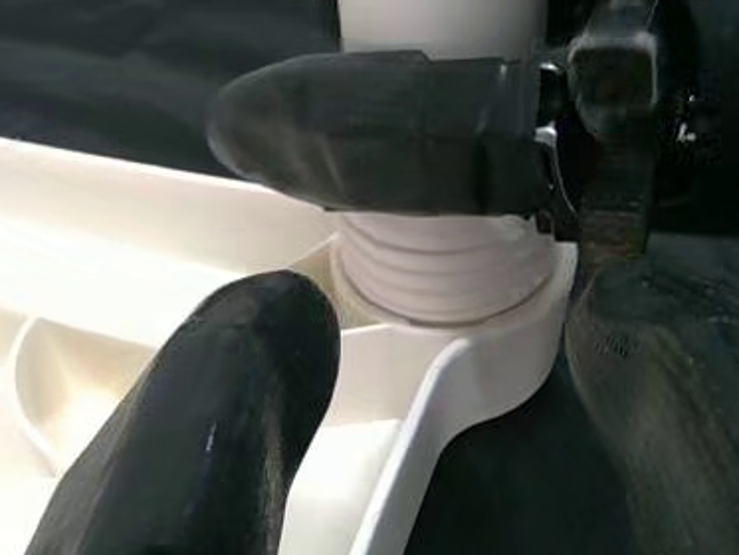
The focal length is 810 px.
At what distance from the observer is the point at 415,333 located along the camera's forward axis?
0.182 metres

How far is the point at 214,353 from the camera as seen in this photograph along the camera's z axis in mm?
75

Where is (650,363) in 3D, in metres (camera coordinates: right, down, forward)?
(0.026, 0.008, 0.074)

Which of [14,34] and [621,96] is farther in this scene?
[14,34]

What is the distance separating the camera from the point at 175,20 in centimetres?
34.9

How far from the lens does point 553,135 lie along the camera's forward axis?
0.393 feet

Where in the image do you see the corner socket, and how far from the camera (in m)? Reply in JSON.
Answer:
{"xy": [504, 363], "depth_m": 0.189}

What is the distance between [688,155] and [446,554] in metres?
0.107

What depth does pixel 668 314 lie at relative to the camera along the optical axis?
7.6cm

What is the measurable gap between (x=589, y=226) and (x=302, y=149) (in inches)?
1.95

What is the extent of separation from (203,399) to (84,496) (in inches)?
0.47

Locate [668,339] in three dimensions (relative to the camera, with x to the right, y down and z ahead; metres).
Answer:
(0.027, 0.006, 0.073)

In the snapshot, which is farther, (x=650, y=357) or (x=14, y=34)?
(x=14, y=34)

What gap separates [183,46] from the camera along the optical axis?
13.06 inches

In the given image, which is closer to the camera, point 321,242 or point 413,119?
point 413,119

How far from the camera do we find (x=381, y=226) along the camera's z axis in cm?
16.5

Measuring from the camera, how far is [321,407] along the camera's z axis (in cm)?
10.0
